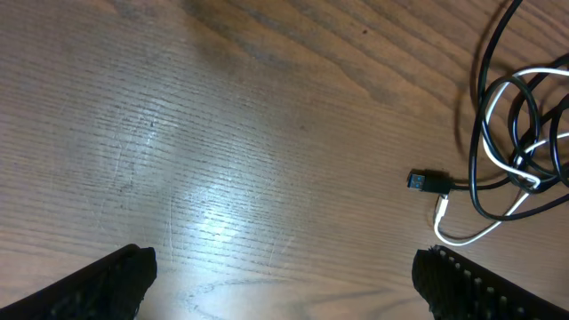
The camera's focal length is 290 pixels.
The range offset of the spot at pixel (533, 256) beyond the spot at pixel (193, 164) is 0.131 m.
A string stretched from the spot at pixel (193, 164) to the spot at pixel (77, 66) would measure 0.086 m.
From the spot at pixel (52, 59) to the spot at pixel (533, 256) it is 0.481 m.
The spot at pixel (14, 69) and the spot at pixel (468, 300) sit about 0.230 m from each other.
